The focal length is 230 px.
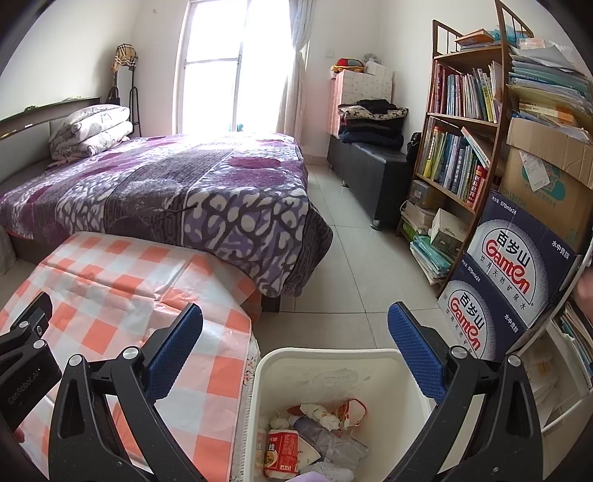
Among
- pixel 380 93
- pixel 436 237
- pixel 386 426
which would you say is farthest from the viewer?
pixel 380 93

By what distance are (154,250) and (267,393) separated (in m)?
0.362

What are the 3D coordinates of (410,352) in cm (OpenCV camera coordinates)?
(4.9, 4.7, 8.1)

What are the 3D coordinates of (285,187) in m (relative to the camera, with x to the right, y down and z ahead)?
(-0.028, -0.136, 0.552)

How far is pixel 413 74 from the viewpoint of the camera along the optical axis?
1.214 metres

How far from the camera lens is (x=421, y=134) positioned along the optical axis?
89.8 centimetres

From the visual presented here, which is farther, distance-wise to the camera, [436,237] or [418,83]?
[418,83]

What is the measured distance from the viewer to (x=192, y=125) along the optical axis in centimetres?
221.5

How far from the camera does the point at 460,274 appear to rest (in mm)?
628

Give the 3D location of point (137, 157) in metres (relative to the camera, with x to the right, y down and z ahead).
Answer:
(-0.758, -0.402, 0.840)

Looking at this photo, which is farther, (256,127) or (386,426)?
(256,127)

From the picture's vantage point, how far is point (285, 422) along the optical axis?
0.359 meters

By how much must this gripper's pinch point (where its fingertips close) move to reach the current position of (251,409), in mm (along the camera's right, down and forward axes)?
(-51, 149, 71)

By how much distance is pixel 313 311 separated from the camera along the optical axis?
68.4cm

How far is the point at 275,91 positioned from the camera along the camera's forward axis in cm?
207.0

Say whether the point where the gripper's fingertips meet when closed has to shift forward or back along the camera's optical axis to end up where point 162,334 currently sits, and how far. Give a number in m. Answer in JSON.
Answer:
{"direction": "back", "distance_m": 0.054}

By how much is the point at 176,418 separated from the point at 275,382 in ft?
0.535

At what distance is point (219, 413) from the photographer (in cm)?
19.1

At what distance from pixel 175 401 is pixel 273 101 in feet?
8.468

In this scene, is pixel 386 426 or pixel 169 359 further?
pixel 386 426

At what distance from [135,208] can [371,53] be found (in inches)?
100.79

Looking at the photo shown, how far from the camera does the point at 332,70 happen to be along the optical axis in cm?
168.5

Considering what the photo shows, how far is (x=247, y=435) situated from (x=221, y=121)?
271.6cm

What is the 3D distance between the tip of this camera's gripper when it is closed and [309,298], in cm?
62.2

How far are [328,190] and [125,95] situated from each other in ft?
8.401

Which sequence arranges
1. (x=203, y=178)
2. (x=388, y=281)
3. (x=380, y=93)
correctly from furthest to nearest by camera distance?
(x=380, y=93) → (x=388, y=281) → (x=203, y=178)

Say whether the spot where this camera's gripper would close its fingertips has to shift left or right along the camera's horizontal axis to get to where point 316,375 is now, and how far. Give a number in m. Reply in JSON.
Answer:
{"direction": "right", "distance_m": 0.029}
